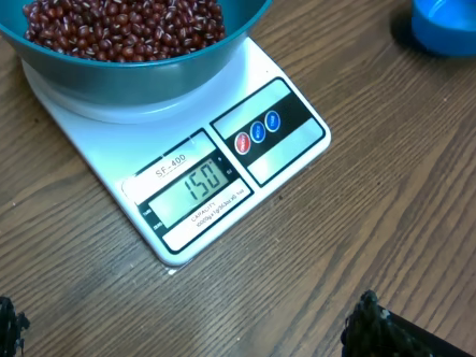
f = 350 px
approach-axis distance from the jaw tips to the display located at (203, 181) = 13.6 centimeters
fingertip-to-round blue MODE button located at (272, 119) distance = 18.2 centimeters
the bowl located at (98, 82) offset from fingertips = left 4.3 centimeters / up 4.7 centimeters / forward 10.2 centimeters
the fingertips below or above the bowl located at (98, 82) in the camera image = below
